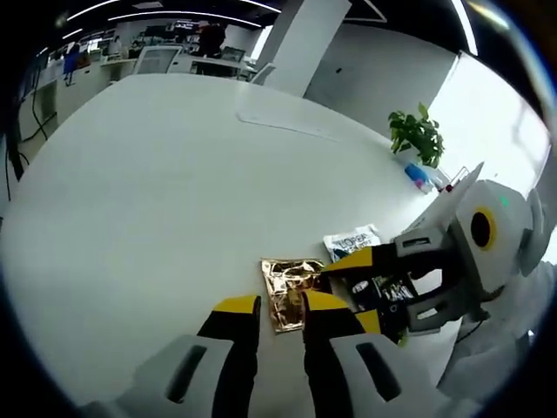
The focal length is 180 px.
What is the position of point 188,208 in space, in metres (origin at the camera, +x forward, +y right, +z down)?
(0.160, -0.089, -0.001)

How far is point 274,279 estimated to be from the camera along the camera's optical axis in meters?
0.14

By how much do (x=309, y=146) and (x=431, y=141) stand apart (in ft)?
2.56

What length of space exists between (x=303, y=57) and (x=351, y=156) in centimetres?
274.6

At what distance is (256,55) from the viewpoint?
3512 mm

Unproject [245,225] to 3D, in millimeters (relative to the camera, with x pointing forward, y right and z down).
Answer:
(174, -34, 16)

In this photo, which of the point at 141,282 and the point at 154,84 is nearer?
the point at 141,282

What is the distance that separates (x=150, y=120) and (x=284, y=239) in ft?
1.00

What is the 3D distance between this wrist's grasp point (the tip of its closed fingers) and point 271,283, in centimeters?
2.1

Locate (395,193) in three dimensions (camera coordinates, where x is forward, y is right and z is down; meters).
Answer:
(0.416, 0.295, -0.040)

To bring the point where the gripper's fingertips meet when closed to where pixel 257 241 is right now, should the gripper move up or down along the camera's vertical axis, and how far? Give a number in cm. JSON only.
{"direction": "up", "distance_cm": 2.1}

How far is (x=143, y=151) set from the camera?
0.603ft

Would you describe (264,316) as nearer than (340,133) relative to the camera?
Yes

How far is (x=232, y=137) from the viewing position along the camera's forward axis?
0.29 metres

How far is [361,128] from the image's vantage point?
1.02 m

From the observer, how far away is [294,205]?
0.726 feet

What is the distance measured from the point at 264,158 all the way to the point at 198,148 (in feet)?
0.32

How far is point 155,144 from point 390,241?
1.241 feet

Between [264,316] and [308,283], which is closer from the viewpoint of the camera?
[264,316]

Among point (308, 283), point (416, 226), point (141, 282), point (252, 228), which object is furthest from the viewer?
point (416, 226)

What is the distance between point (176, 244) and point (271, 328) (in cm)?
9.9

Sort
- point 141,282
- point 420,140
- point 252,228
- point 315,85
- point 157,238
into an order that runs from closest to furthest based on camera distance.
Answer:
point 141,282, point 157,238, point 252,228, point 420,140, point 315,85

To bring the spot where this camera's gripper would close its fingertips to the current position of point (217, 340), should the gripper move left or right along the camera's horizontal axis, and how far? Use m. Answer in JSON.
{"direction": "left", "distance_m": 0.023}

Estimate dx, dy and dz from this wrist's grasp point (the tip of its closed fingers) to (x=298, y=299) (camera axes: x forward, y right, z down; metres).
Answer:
(0.015, 0.016, 0.024)

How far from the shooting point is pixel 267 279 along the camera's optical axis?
14.3cm

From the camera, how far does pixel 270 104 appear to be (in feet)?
1.74

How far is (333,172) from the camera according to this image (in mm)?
331
